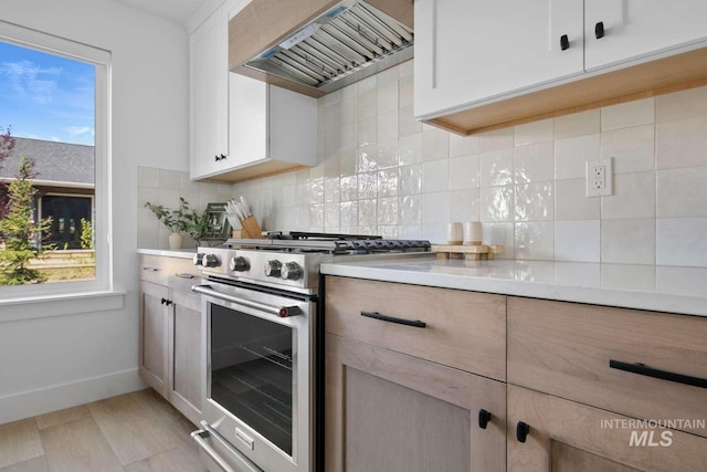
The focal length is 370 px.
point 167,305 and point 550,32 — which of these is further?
point 167,305

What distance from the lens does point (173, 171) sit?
9.12 ft

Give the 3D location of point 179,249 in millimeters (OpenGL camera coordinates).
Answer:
(-1267, -96, -2666)

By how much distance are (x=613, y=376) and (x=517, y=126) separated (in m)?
1.03

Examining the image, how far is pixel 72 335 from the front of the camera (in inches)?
91.7

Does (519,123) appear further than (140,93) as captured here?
No

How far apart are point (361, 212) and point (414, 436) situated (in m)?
1.22

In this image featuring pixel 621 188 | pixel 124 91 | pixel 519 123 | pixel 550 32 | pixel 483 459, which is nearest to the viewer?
pixel 483 459

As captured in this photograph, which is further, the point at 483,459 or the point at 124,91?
the point at 124,91

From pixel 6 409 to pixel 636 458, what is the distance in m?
2.93

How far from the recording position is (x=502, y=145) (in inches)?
56.8

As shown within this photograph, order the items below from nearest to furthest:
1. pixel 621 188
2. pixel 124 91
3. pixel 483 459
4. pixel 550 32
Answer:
pixel 483 459
pixel 550 32
pixel 621 188
pixel 124 91

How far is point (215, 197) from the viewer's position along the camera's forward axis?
299 centimetres

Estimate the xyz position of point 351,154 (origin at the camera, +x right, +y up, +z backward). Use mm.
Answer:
(-9, 451, -2020)

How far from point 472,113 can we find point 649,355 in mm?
949

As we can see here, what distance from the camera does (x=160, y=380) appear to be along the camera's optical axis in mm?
2203

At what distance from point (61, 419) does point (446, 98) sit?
268 cm

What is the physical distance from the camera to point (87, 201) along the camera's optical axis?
2.47m

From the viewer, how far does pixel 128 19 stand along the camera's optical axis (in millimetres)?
2557

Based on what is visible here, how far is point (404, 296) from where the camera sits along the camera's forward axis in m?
0.95

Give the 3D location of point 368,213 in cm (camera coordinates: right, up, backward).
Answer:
(8, 12, -193)

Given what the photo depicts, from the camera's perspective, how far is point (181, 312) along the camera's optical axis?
1.98 metres

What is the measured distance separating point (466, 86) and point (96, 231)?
254 cm
